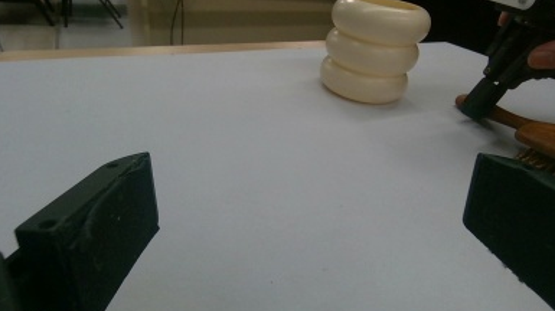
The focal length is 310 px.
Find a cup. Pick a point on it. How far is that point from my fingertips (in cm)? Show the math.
Where the fingertips would meet: at (304, 164), depth ≈ 11.2 cm
Cup: at (381, 25), depth ≈ 29.9 cm
Ahead = object depth - fingertip depth = 29.9 - 11.2 = 18.7 cm
Right of the fingertips ≈ 9.0 cm
Down from the fingertips ≈ -13.0 cm
Total distance = √(ahead² + right² + down²) = √(18.7² + 9.0² + (-13.0)²) = 24.5 cm
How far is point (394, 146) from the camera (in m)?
0.285
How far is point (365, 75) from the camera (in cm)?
33.3
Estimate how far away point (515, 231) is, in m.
0.075
